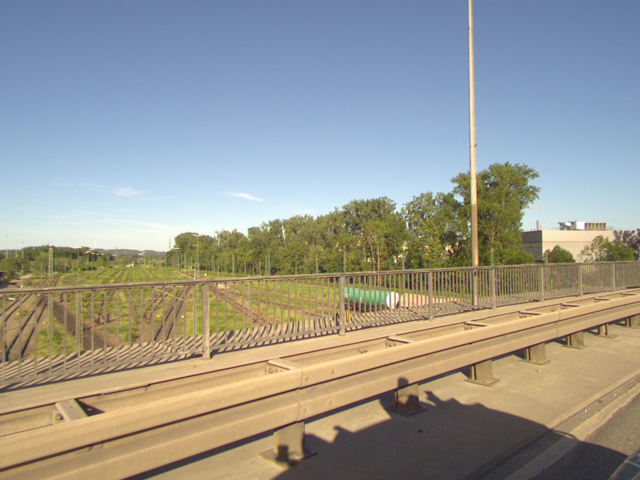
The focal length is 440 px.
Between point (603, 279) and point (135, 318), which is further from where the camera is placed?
point (135, 318)

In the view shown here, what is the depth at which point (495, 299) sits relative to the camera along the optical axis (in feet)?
40.2

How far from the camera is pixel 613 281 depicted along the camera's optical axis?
15.0m

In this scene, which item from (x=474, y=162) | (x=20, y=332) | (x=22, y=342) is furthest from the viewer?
(x=20, y=332)

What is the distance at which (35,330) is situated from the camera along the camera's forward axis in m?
58.3

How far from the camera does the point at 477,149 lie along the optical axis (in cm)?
1070

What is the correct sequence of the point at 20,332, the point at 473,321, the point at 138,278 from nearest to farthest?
the point at 138,278 → the point at 473,321 → the point at 20,332

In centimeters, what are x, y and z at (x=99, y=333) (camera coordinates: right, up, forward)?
(-2963, -1213, 5665)

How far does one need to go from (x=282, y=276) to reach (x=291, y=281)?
18cm

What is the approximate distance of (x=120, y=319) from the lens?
225 feet

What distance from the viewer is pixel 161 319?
229 ft

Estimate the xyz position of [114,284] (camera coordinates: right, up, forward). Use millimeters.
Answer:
(-2269, -477, 4666)

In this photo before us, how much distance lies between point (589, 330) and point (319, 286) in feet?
15.2

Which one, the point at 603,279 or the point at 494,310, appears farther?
the point at 603,279

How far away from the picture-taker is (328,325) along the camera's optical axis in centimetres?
6333

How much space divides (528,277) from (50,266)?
5633 centimetres

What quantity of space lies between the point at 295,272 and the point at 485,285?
5472 mm

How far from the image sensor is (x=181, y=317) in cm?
7094

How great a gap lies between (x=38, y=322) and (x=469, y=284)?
74.0 m

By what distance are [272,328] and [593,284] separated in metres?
52.0

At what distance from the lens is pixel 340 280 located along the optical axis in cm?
717

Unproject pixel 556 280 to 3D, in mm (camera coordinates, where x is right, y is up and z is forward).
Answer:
(6492, -1076, 12595)
